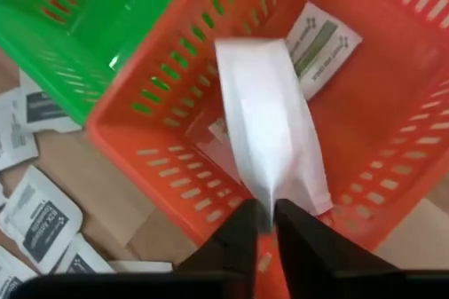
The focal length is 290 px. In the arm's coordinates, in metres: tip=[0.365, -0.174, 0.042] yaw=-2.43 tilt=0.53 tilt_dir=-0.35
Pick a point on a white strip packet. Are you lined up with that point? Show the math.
White strip packet: pixel (7, 271)
Where the gripper would land: (286, 203)
Gap right in the image ≈ -0.188 m
Gap up in the image ≈ -0.048 m
Image right, in the arm's axes = (cos(yaw), sin(yaw)) = (cos(-2.43), sin(-2.43)) = (-0.757, -0.653)
Image up, in the arm's axes = (-sin(yaw), cos(yaw)) = (0.653, -0.757)
Move = gap right × image right + gap up × image up = -0.188 × (-0.757, -0.653) + (-0.048) × (0.653, -0.757) = (0.111, 0.159) m
Goal = tip + move = (0.365, -0.174) + (0.111, 0.159) = (0.476, -0.015) m
Length of the move = √(0.111² + 0.159²) = 0.194 m
Lined up (within 0.02 m)? 0.194 ≥ 0.02, so no
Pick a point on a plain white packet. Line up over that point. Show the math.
Plain white packet: pixel (275, 145)
Where the gripper would land: (286, 203)
Gap right in the image ≈ 0.002 m
Gap up in the image ≈ 0.025 m
Image right, in the arm's axes = (cos(yaw), sin(yaw)) = (cos(-2.43), sin(-2.43)) = (-0.757, -0.653)
Image up, in the arm's axes = (-sin(yaw), cos(yaw)) = (0.653, -0.757)
Move = gap right × image right + gap up × image up = 0.002 × (-0.757, -0.653) + 0.025 × (0.653, -0.757) = (0.015, -0.020) m
Goal = tip + move = (0.365, -0.174) + (0.015, -0.020) = (0.380, -0.194) m
Length of the move = √(0.015² + (-0.020)²) = 0.025 m
Already lined up (within 0.02 m)? 0.025 ≥ 0.02, so no
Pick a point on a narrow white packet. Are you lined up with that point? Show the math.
Narrow white packet: pixel (40, 216)
Where the gripper would land: (286, 203)
Gap right in the image ≈ -0.162 m
Gap up in the image ≈ -0.011 m
Image right, in the arm's axes = (cos(yaw), sin(yaw)) = (cos(-2.43), sin(-2.43)) = (-0.757, -0.653)
Image up, in the arm's axes = (-sin(yaw), cos(yaw)) = (0.653, -0.757)
Move = gap right × image right + gap up × image up = -0.162 × (-0.757, -0.653) + (-0.011) × (0.653, -0.757) = (0.115, 0.114) m
Goal = tip + move = (0.365, -0.174) + (0.115, 0.114) = (0.480, -0.060) m
Length of the move = √(0.115² + 0.114²) = 0.162 m
Lined up (within 0.02 m)? 0.162 ≥ 0.02, so no
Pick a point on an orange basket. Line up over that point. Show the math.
Orange basket: pixel (425, 85)
Where the gripper would land: (286, 203)
Gap right in the image ≈ 0.069 m
Gap up in the image ≈ 0.058 m
Image right, in the arm's axes = (cos(yaw), sin(yaw)) = (cos(-2.43), sin(-2.43)) = (-0.757, -0.653)
Image up, in the arm's axes = (-sin(yaw), cos(yaw)) = (0.653, -0.757)
Move = gap right × image right + gap up × image up = 0.069 × (-0.757, -0.653) + 0.058 × (0.653, -0.757) = (-0.014, -0.089) m
Goal = tip + move = (0.365, -0.174) + (-0.014, -0.089) = (0.351, -0.263) m
Length of the move = √((-0.014)² + (-0.089)²) = 0.090 m
Already lined up (within 0.02 m)? 0.090 ≥ 0.02, so no
